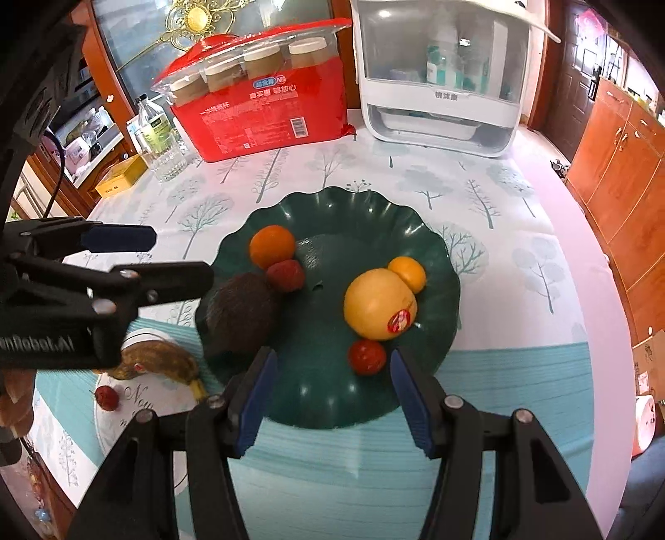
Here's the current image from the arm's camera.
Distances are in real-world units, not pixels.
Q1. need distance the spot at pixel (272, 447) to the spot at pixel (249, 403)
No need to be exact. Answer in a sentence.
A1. Taking depth into account, the spot at pixel (272, 447) and the spot at pixel (249, 403) are 14 cm apart.

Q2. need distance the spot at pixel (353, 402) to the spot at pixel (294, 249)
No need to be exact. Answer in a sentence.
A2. Taking depth into account, the spot at pixel (353, 402) and the spot at pixel (294, 249) are 15 cm apart.

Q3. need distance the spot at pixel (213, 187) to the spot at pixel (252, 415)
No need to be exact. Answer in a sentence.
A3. Taking depth into account, the spot at pixel (213, 187) and the spot at pixel (252, 415) are 39 cm apart.

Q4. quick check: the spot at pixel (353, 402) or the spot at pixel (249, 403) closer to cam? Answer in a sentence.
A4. The spot at pixel (353, 402) and the spot at pixel (249, 403) differ in depth, and the closer of them is the spot at pixel (249, 403).

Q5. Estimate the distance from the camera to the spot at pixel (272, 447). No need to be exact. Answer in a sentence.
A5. From where the picture was taken, the spot at pixel (272, 447) is about 17 cm away.

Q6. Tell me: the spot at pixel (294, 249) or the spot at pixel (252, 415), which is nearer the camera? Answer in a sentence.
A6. Looking at the spot at pixel (294, 249) and the spot at pixel (252, 415), what sits nearer the lens is the spot at pixel (252, 415).

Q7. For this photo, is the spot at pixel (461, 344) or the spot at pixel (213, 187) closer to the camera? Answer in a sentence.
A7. In the comparison between the spot at pixel (461, 344) and the spot at pixel (213, 187), the closer to the camera is the spot at pixel (461, 344).

